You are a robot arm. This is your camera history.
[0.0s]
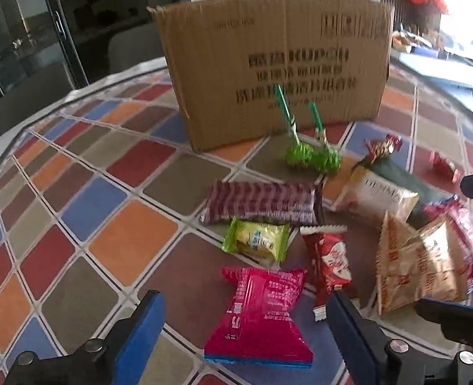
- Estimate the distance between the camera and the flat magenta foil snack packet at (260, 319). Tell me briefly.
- Approximately 11.6 cm.
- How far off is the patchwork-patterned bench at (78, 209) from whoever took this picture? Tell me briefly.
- Estimated at 24.3 cm.
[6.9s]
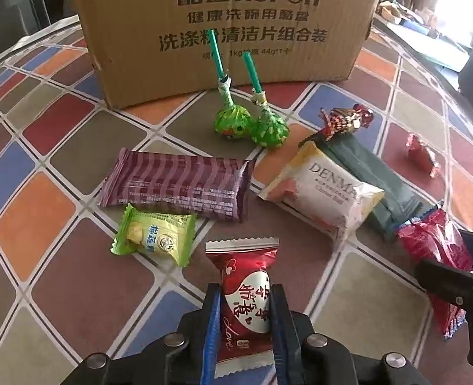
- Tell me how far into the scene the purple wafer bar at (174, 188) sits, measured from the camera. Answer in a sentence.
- The camera is 15.0 cm from the purple wafer bar at (174, 188).
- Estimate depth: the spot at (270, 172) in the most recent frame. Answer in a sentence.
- Its depth is about 16.9 cm.
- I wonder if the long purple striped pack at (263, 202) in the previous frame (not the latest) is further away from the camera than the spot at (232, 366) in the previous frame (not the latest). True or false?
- true
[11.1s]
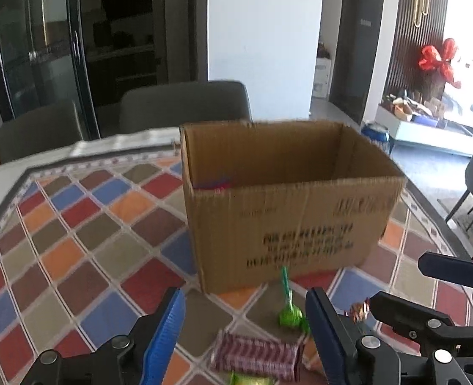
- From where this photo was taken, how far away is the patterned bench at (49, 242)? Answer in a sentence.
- The depth is 35.2 cm.
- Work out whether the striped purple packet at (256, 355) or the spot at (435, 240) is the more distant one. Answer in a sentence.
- That would be the spot at (435, 240).
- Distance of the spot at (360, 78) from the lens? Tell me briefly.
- 275.7 cm.
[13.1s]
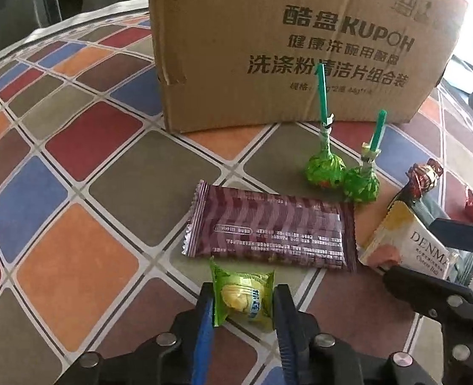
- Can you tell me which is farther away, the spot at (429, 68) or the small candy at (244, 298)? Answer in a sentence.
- I think the spot at (429, 68).
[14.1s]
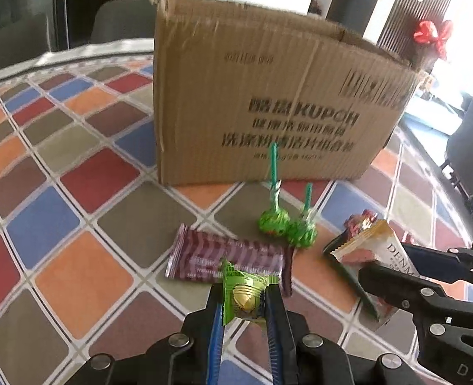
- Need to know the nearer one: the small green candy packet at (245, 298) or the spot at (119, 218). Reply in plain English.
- The small green candy packet at (245, 298), by the look of it.
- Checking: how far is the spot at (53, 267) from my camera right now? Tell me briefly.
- About 16.5 cm.
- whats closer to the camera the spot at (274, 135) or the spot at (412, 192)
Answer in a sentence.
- I'd say the spot at (274, 135).
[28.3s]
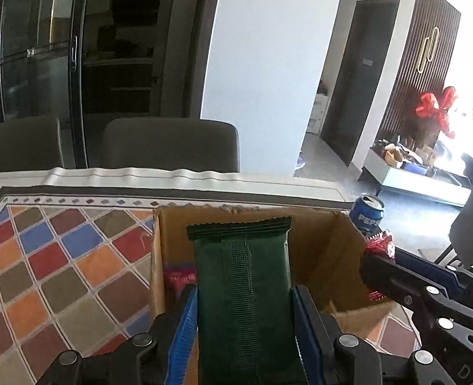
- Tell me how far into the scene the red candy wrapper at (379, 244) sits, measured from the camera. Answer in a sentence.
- It's roughly 12.7 cm from the lens.
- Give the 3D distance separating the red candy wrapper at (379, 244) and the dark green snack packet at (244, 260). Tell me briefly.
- Roughly 7.8 cm in a straight line.
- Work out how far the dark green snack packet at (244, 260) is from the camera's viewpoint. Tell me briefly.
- Roughly 11.4 cm from the viewpoint.
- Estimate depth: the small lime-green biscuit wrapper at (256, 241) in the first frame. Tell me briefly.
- About 17.1 cm.
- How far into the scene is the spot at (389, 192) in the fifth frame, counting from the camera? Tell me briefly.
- Somewhere near 29.3 cm.
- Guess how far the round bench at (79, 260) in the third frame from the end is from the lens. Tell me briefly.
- 12.5 cm or so.
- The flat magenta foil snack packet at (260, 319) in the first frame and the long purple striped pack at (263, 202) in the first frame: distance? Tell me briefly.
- Just about 10.1 cm.
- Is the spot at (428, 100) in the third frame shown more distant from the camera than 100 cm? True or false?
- true
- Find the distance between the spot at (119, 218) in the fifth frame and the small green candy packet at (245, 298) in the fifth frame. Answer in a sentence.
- I get 14.7 cm.
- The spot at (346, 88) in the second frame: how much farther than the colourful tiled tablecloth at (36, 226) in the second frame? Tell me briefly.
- Something like 8.9 cm.
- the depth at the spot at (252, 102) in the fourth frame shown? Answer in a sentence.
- I'd estimate 16.5 cm.
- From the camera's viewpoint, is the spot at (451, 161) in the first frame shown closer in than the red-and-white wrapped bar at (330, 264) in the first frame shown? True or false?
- false
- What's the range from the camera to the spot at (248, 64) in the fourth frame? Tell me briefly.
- Estimated at 13.9 cm.
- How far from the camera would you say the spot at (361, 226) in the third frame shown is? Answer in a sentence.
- It's 26.2 cm away.
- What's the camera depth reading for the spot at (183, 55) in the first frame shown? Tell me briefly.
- Roughly 19.0 cm from the viewpoint.
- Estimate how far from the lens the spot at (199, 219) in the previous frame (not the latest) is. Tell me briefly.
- Somewhere near 21.9 cm.
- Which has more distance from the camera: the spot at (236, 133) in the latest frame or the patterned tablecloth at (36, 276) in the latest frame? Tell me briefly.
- The spot at (236, 133) in the latest frame, by depth.
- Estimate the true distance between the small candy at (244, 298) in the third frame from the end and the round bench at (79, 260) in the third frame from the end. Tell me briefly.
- Somewhere around 9.6 cm.
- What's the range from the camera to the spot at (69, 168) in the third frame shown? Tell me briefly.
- Close to 54.3 cm.
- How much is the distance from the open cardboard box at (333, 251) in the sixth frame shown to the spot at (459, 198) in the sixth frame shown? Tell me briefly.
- 326.9 cm or so.
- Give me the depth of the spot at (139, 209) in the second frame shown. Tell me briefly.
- Estimated at 14.6 cm.
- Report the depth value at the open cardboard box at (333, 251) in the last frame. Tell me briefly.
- Roughly 32.7 cm from the viewpoint.
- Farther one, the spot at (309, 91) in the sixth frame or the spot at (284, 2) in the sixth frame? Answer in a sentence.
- My answer is the spot at (309, 91) in the sixth frame.
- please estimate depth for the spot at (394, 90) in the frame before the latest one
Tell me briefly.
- 18.7 cm from the camera.
